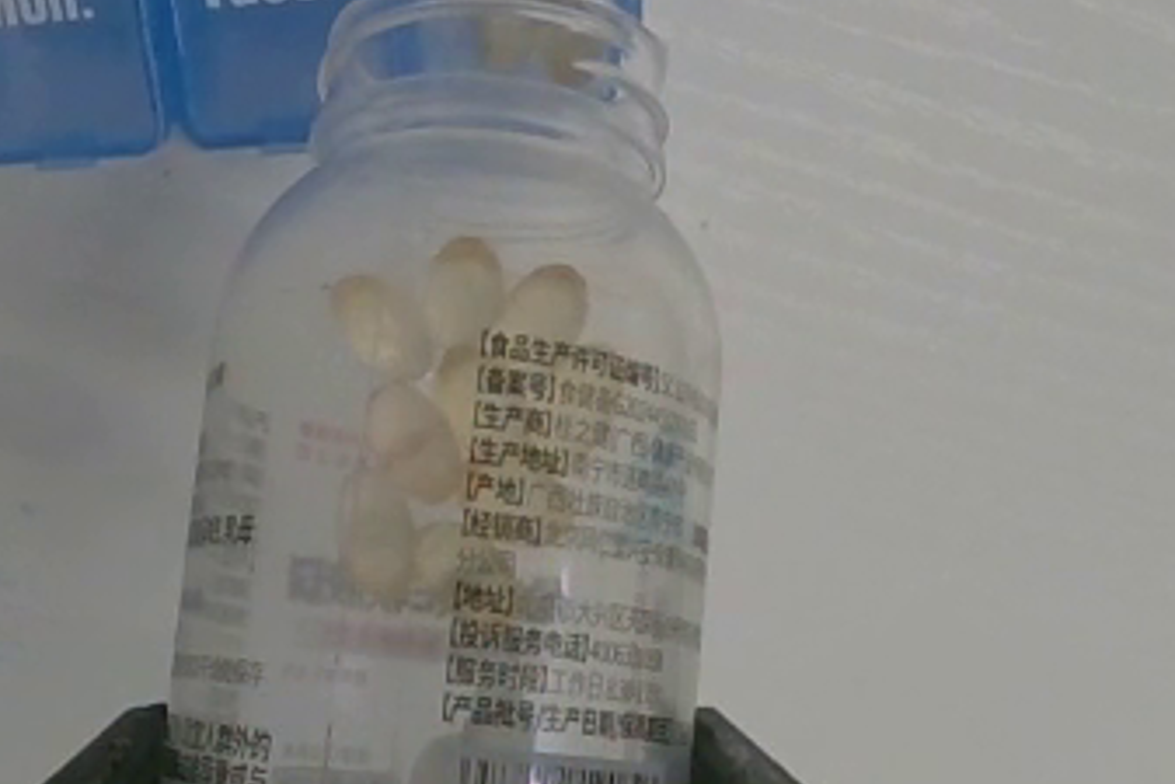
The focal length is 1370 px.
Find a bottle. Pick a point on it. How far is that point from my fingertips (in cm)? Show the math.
Where the fingertips would meet: pixel (431, 730), depth ~ 14.9 cm
Bottle: pixel (455, 468), depth ~ 11.4 cm
Ahead = object depth - fingertip depth = 11.4 - 14.9 = -3.5 cm
Right of the fingertips ~ 0.2 cm
Down from the fingertips ~ -2.6 cm
Total distance = sqrt(ahead**2 + right**2 + down**2) = sqrt((-3.5)**2 + 0.2**2 + (-2.6)**2) = 4.4 cm
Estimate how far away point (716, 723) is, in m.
0.134
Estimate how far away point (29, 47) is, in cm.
16.4
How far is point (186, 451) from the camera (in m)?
0.213
